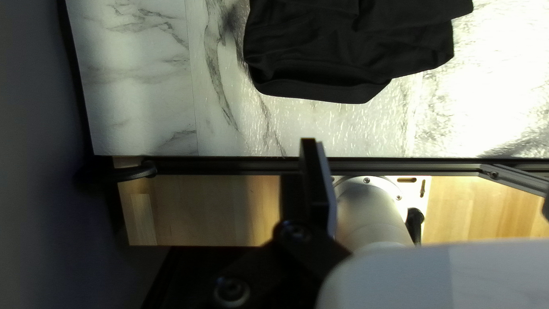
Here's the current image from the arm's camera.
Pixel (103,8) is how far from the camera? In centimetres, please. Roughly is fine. The camera is 52 cm from pixel (103,8).
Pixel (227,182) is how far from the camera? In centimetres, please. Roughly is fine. The camera is 62 cm from pixel (227,182).
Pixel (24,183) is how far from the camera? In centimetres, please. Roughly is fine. The camera is 48 cm from pixel (24,183).
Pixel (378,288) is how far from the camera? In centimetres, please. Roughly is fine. The camera is 7 cm from pixel (378,288).
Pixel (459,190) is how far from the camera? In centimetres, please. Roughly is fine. The camera is 60 cm from pixel (459,190).
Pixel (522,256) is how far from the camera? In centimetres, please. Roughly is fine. The camera is 7 cm from pixel (522,256).
